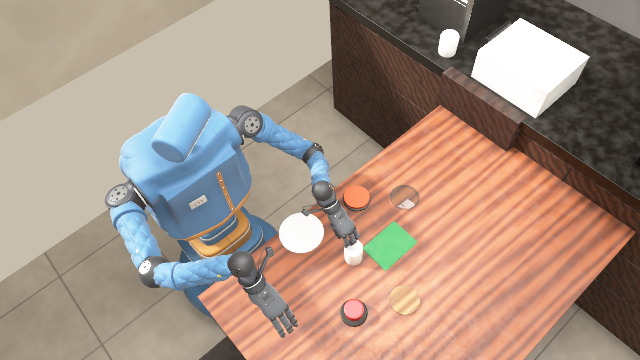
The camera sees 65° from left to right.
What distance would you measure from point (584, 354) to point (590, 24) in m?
1.560

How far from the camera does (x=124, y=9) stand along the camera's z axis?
138.52 inches

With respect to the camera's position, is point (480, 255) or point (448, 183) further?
point (448, 183)

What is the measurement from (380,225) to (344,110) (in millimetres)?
1381

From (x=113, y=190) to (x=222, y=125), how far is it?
0.415 metres

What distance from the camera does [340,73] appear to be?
296.9 cm

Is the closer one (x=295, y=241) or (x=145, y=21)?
(x=295, y=241)

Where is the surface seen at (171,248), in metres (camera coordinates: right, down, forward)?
(-0.841, 0.388, 2.819)

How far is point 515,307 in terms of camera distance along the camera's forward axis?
1794 millimetres

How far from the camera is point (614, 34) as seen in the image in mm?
2252

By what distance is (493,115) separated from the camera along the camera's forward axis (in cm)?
209.0

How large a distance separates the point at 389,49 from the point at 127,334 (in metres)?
1.964

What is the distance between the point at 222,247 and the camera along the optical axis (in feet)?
7.154

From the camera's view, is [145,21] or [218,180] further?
[145,21]

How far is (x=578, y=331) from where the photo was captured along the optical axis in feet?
8.056

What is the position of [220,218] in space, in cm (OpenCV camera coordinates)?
(-39.1, 15.1, 195.8)

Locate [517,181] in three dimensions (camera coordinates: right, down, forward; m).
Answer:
(0.825, 0.006, 2.080)

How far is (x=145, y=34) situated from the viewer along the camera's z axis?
376.2cm

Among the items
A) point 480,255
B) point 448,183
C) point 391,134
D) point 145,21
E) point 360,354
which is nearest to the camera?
point 360,354

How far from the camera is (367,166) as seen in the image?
216.0 cm

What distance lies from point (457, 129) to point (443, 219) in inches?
18.60

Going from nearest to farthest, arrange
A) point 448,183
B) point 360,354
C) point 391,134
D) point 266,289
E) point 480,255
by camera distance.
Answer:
point 266,289
point 360,354
point 480,255
point 448,183
point 391,134

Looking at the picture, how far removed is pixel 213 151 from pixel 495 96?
1192mm
